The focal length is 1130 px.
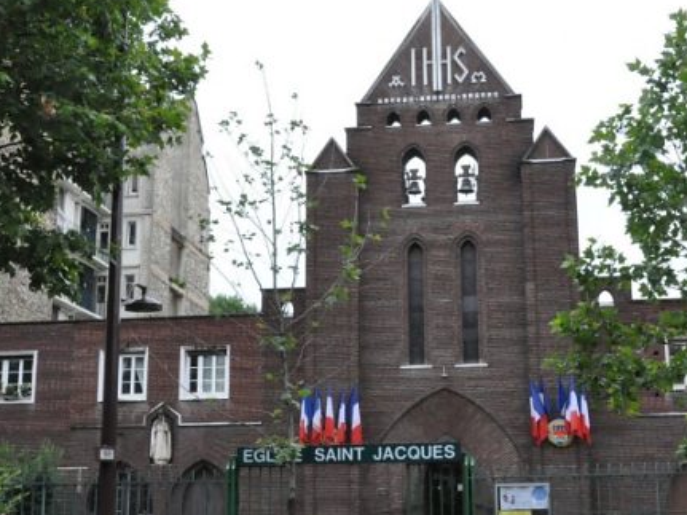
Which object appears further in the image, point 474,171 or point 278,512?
point 474,171

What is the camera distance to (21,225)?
1237cm

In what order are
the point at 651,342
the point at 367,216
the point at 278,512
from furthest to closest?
the point at 367,216 → the point at 278,512 → the point at 651,342

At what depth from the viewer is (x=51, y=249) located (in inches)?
512

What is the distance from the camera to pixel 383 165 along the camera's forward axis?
33051 millimetres

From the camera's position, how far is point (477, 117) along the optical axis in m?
33.2

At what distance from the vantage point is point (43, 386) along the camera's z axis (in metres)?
33.5

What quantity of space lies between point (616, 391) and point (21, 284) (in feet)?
99.7

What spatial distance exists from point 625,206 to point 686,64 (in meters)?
1.72

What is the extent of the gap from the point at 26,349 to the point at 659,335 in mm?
25078

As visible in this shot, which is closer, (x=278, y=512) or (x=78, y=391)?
(x=278, y=512)

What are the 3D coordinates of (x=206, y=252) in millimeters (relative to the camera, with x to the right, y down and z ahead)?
(-1808, -62, 14911)

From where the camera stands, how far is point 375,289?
106ft

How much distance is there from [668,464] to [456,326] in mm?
6900

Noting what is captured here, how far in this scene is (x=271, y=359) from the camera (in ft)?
104

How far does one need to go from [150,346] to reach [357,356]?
6348 millimetres

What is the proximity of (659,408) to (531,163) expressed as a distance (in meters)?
7.65

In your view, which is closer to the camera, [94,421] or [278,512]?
[278,512]

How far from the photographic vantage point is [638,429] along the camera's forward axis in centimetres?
3044

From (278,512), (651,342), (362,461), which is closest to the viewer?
(651,342)

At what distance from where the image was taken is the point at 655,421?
30.4 m

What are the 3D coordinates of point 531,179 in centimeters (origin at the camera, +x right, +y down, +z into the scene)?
(533, -221, 3201)

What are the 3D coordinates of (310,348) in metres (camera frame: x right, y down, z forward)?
(-0.94, 2.56, 31.75)
